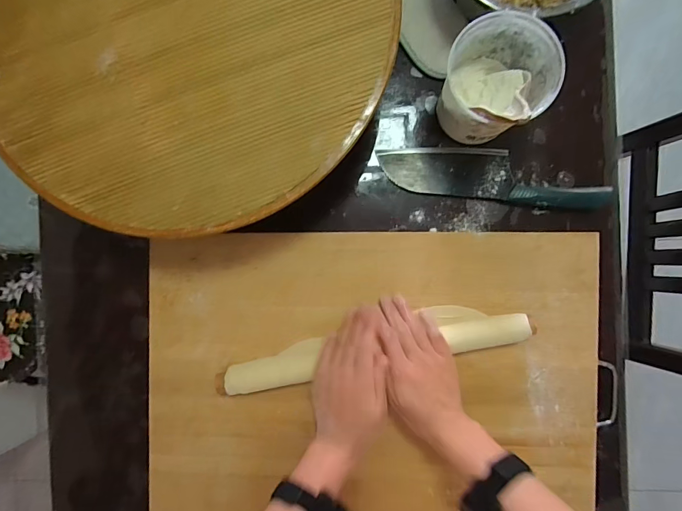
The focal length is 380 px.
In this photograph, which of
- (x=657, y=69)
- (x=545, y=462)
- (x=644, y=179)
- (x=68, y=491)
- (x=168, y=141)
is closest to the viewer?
(x=168, y=141)

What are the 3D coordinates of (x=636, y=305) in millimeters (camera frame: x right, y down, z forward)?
(559, 96, 730)

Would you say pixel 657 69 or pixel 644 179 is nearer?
pixel 644 179

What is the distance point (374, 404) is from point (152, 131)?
37.2cm

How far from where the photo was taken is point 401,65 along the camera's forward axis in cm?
50.7

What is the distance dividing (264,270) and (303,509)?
0.265m

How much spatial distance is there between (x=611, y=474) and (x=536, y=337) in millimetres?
217

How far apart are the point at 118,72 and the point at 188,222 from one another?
0.562 ft

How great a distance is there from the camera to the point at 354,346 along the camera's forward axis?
43.0cm

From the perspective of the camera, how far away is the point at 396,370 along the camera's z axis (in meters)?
0.413

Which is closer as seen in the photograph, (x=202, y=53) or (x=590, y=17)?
(x=202, y=53)

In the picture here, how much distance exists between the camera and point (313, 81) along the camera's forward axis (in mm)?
385

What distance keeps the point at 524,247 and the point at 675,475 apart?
145.7cm

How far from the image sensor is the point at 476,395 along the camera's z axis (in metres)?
0.462

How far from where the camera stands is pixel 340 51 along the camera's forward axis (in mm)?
385

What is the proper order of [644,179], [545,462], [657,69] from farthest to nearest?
[657,69]
[644,179]
[545,462]

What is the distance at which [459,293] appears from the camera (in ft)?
1.570

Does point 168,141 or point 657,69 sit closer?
point 168,141

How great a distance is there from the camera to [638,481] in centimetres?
140.2

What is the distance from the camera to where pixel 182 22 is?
38.5 cm

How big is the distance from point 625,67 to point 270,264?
162.7cm

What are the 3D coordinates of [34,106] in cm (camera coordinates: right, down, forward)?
(-32.0, -15.6, 38.3)

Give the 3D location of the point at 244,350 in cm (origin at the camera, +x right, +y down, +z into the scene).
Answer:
(-12.8, 12.6, 48.5)
